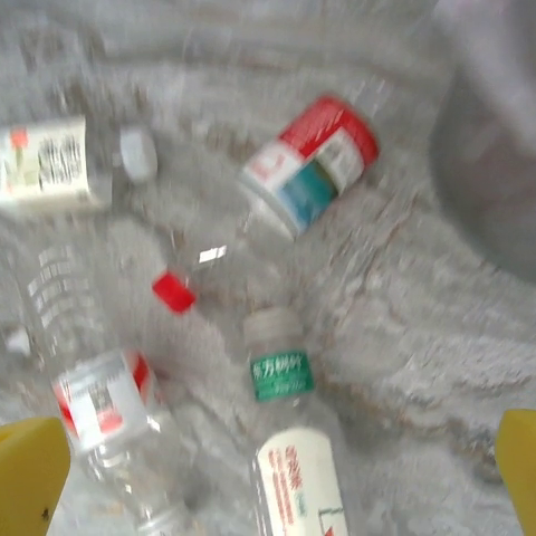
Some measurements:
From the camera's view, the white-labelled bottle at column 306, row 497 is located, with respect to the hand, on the right.
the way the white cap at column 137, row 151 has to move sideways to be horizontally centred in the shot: right.
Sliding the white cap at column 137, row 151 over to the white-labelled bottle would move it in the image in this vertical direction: down.
